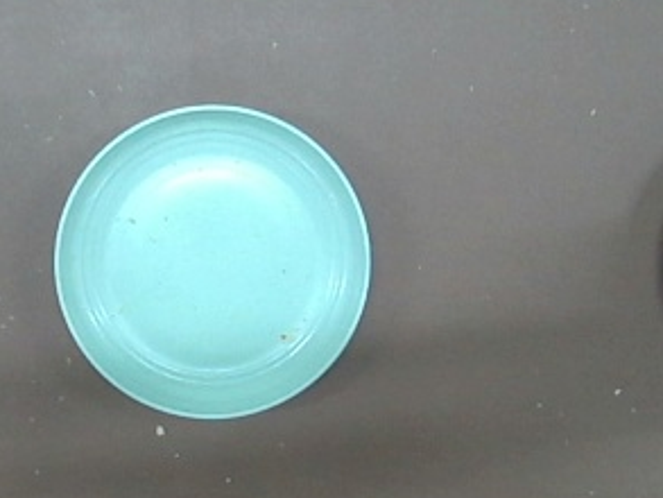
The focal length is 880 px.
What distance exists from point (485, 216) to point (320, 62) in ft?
0.481

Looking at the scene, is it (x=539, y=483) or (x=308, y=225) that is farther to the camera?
(x=539, y=483)

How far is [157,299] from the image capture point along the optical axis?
0.560 m

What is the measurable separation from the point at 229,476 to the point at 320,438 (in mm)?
67

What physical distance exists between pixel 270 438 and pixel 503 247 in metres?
0.199

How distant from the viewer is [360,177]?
0.579 meters

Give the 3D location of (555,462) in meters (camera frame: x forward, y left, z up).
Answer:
(0.619, -0.152, -0.148)

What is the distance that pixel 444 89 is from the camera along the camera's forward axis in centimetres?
58.2

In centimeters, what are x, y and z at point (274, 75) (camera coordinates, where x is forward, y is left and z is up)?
(56.4, 3.7, 10.9)

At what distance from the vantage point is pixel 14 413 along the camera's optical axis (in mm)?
556

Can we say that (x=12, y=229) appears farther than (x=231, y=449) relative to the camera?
No

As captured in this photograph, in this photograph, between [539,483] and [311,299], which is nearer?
[311,299]

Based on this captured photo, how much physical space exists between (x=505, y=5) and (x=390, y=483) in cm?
32.0

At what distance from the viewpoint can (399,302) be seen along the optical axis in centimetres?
59.1

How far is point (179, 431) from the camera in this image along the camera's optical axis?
57.5 centimetres

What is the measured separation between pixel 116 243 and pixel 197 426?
135 millimetres

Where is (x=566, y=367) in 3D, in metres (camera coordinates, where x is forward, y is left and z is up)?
(0.613, -0.156, -0.081)

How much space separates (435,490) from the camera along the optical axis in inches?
23.90

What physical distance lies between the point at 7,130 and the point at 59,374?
0.162 meters

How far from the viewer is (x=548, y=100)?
0.594m

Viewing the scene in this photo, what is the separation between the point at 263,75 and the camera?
0.563m
